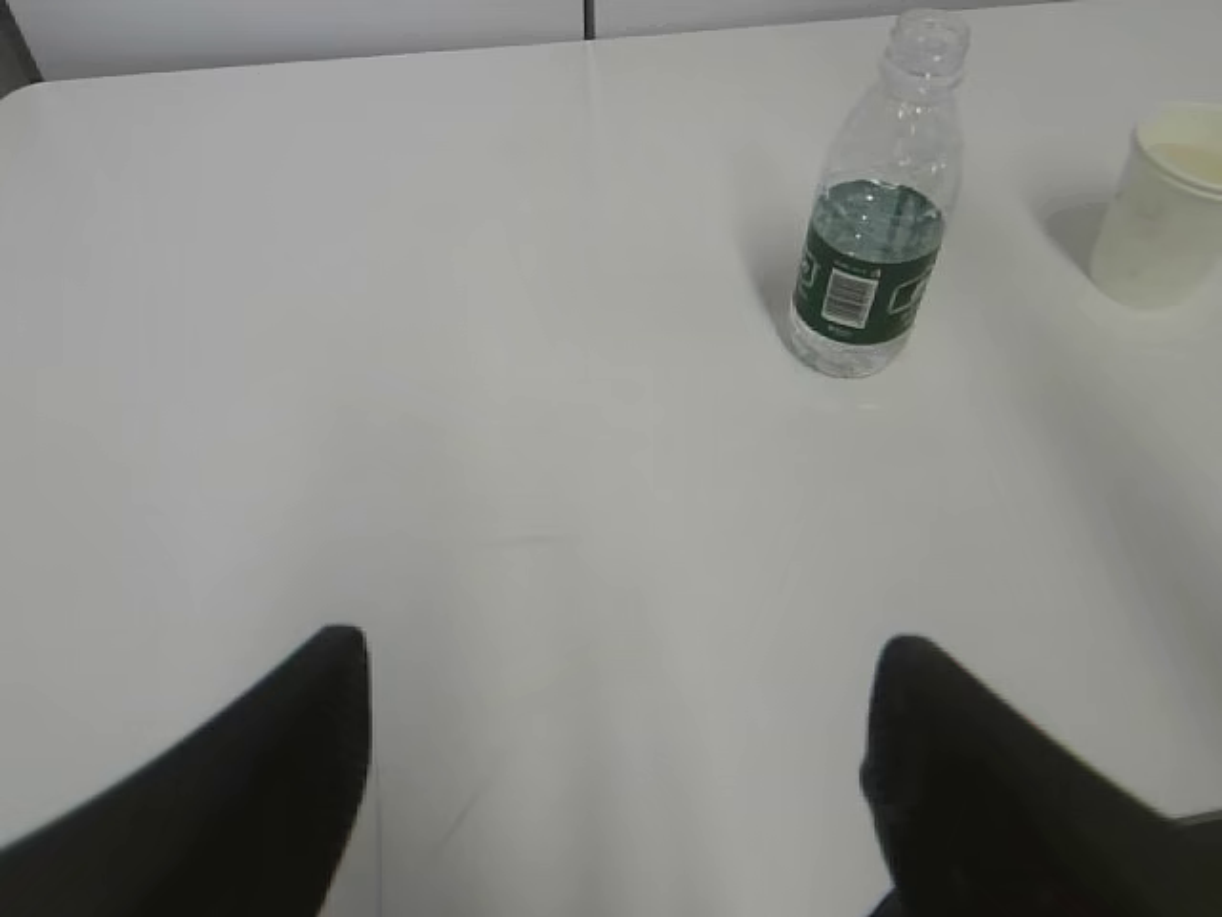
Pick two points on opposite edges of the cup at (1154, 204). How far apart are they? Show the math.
Actual span ≈ 9.6 cm
Opposite edges: (1154, 113), (1154, 308)
Span in pixels = 308 - 113 = 195 px
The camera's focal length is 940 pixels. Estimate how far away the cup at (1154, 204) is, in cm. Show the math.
Depth = focal length · actual span / span in pixels = 940 · 9.6 / 195 = 46.3 cm
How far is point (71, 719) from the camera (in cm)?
36.0
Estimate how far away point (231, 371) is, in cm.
47.6
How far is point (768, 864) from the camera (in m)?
0.320
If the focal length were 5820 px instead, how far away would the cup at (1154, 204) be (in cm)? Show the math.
Depth = focal length · actual span / span in pixels = 5820 · 9.6 / 195 = 286.5 cm
